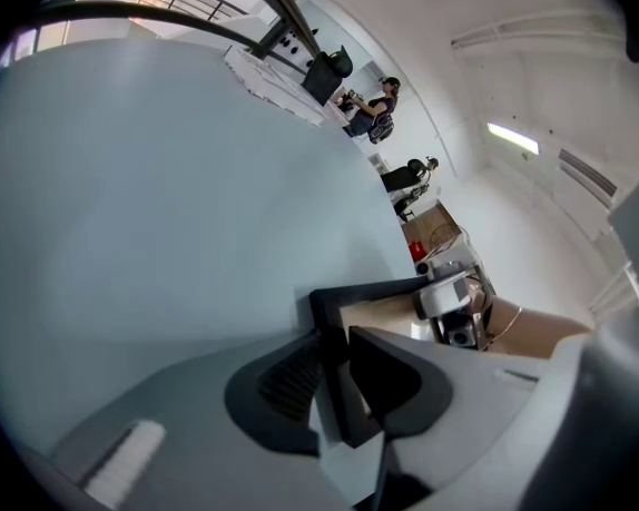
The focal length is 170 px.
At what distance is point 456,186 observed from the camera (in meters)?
3.235

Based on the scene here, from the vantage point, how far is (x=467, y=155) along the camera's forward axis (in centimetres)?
267.3

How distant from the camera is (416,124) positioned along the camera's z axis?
98.61 inches

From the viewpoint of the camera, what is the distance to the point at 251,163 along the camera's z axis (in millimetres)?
139

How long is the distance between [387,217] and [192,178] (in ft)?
1.652

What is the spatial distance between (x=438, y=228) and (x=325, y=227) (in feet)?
13.530

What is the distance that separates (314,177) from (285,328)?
0.203 metres

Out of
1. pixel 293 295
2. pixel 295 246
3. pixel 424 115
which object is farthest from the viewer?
pixel 424 115

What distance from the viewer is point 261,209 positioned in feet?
0.417

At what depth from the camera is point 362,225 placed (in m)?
0.284

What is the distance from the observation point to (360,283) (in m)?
0.192

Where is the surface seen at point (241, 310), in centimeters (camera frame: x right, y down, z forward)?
(-4.3, 3.0, 8.6)

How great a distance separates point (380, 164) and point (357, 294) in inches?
138.23

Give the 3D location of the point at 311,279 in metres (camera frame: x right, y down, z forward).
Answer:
(-0.007, 0.020, 0.136)

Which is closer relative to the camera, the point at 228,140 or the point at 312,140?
the point at 228,140

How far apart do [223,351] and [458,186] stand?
196.38 inches

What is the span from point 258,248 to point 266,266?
13 mm

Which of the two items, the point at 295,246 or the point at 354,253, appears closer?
the point at 295,246

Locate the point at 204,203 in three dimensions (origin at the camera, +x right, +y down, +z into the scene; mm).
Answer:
(-74, -32, 92)

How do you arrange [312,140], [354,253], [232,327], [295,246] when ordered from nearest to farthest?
[232,327] < [295,246] < [354,253] < [312,140]

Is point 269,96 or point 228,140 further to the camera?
point 269,96

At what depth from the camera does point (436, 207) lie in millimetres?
3549

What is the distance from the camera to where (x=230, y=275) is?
0.294ft
